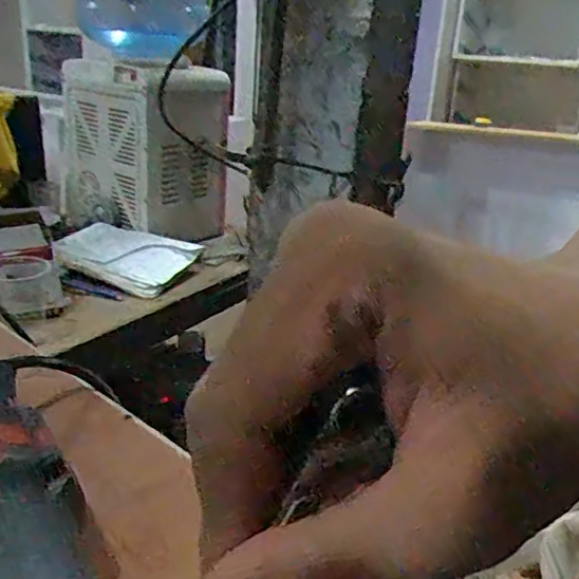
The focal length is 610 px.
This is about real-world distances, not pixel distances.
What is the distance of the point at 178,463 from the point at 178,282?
80.9 centimetres

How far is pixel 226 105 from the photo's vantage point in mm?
1300

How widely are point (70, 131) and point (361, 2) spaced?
2.186ft

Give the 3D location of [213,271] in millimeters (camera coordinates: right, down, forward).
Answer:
(-146, -36, 1185)

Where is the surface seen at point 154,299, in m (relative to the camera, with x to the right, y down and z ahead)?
(-0.235, 0.018, 1.069)

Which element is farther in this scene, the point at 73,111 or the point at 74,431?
the point at 73,111

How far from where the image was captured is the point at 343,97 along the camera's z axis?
96.5 cm

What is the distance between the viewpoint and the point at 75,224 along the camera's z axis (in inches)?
50.31

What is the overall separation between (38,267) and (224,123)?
590 mm

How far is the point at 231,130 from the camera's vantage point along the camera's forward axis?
1.326 m

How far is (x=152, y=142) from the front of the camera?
1.149 m

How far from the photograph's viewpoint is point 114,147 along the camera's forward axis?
120.9cm

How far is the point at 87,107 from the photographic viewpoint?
3.946ft

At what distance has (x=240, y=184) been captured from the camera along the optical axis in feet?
4.593

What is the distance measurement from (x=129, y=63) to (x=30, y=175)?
1.160 ft

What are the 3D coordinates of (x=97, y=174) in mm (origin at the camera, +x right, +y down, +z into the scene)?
(-389, -233, 1243)

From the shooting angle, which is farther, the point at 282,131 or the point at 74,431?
the point at 282,131

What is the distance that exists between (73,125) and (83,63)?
0.130 m

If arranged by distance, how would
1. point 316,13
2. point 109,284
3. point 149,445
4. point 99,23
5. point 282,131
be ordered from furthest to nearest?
point 99,23, point 109,284, point 282,131, point 316,13, point 149,445

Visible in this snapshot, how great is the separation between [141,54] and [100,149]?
20.9 cm

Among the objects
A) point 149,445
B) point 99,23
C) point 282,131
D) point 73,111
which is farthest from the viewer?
point 99,23

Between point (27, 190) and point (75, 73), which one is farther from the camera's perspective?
point (27, 190)

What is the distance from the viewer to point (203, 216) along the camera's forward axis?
1352 mm
